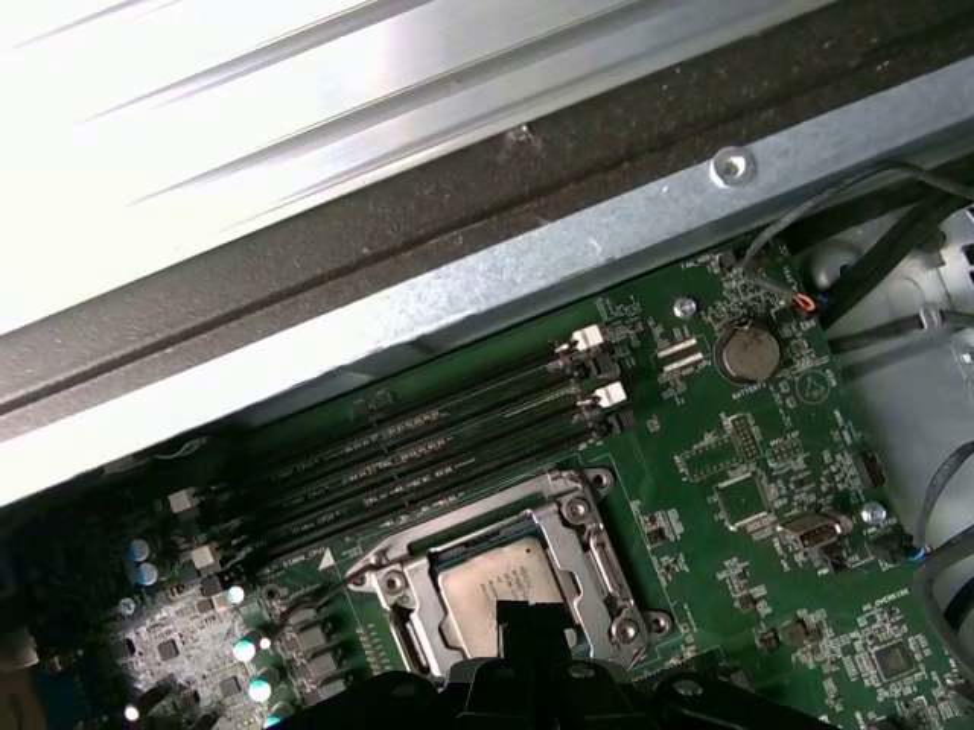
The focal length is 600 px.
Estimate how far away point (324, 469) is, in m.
0.217
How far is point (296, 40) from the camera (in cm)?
23.9
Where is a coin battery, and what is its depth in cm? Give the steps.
Pixel: (748, 353)
Edge pixels: (726, 331), (771, 376)
Size in the image = √((771 - 726)² + (376 - 331)²) = 64 px
Real size ≈ 2.2 cm
Depth = focal length × real size / size in the image = 600 × 2.2 / 64 = 20.6 cm
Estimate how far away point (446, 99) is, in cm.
23.5
